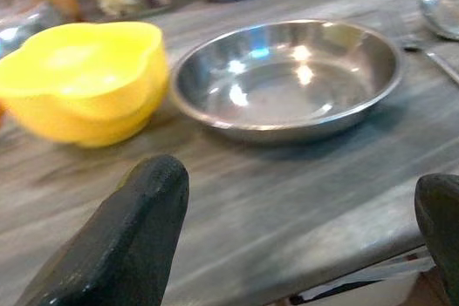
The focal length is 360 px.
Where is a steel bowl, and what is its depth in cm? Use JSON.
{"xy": [285, 75], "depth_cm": 26.7}
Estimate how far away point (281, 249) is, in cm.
15.9
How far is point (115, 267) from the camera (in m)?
0.06
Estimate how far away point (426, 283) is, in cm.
89.1
